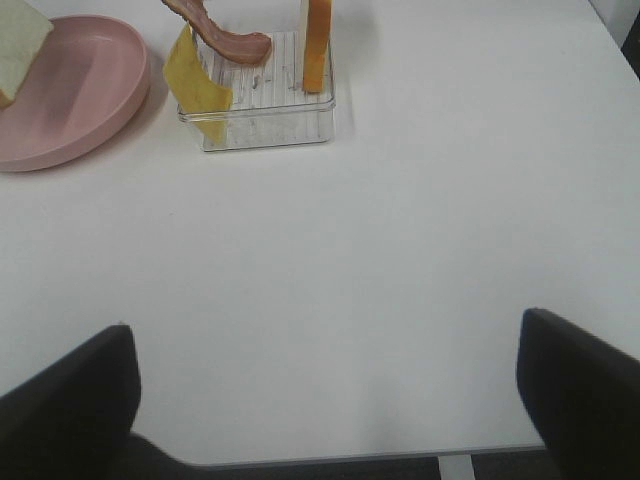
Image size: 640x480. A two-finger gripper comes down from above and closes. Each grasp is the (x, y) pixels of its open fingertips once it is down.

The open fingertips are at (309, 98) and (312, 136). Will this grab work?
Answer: No

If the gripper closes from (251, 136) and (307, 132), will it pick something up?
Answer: No

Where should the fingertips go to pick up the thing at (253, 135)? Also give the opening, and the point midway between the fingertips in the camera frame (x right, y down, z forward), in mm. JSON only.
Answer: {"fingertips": [[157, 91], [213, 61]], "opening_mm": 55, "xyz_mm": [-113, -124, 425]}

